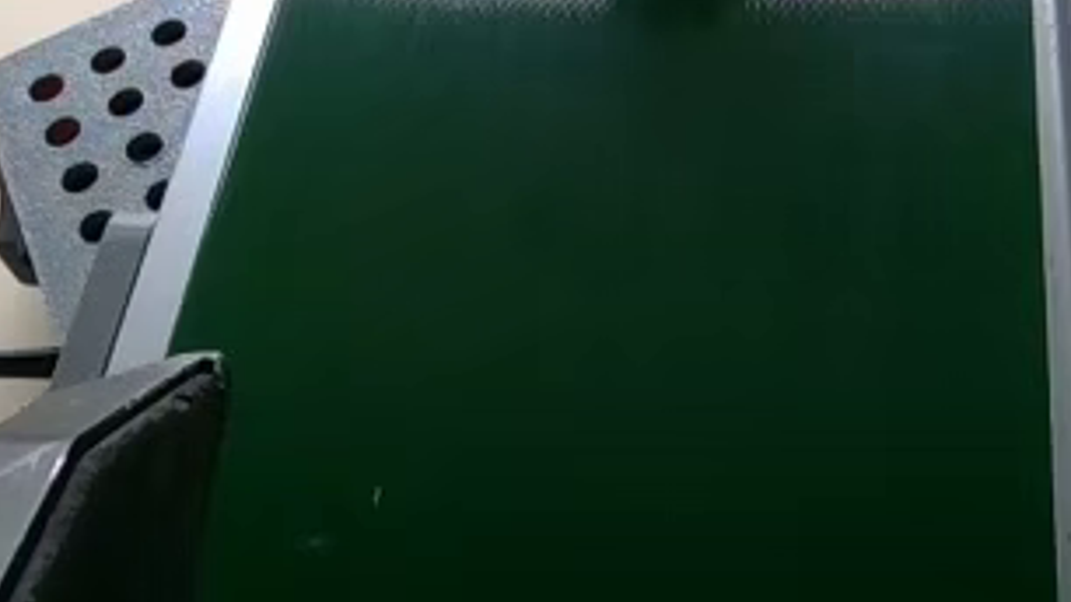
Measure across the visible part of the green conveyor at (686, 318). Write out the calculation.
True span ≈ 8.0 cm
Opposite edges: (179, 339), (1043, 304)
Span in the image = √((1043 − 179)² + (339 − 304)²) = 865 px
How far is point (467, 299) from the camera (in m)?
0.133
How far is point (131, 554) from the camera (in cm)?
8.0
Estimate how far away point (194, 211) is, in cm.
14.2
